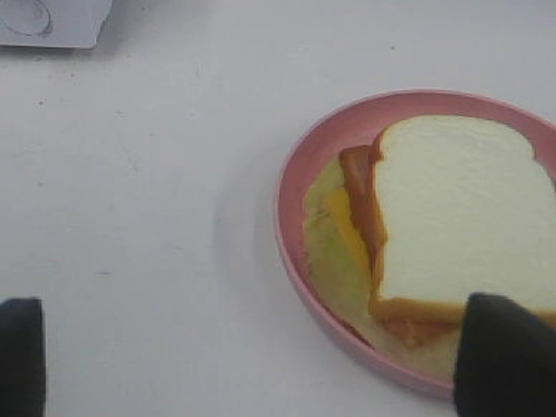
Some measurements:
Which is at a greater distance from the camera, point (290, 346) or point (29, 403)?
point (290, 346)
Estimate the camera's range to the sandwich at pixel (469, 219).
38.9 cm
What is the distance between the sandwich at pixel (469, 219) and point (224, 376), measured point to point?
15.4 cm
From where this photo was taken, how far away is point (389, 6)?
59.7 cm
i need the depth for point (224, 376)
37.8 cm
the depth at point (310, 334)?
39.6 cm
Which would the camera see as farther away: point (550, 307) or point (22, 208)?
point (22, 208)
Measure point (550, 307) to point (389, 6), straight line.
32.3 cm
